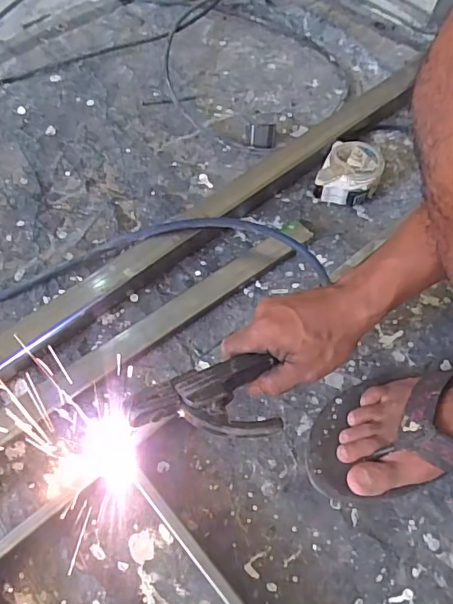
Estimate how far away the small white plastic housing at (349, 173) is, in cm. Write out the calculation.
Endpoints: (316, 173), (383, 173)
Actual size ≈ 8.7 cm
Size in pixels = 383 − 316 = 67 px
Focal length ≈ 500 px
Distance = focal length × actual size / size in pixels = 500 × 8.7 / 67 = 64.9 cm
